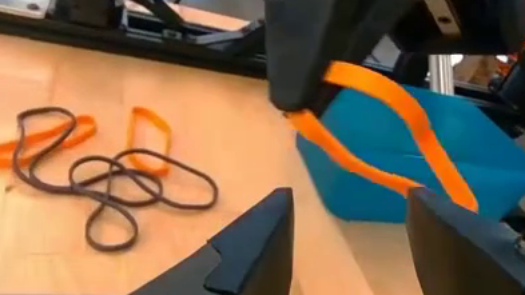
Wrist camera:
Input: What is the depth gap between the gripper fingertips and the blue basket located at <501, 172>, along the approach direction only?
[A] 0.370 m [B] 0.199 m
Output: B
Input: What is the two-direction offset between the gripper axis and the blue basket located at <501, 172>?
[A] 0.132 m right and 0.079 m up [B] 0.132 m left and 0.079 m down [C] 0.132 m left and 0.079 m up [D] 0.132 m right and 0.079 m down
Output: D
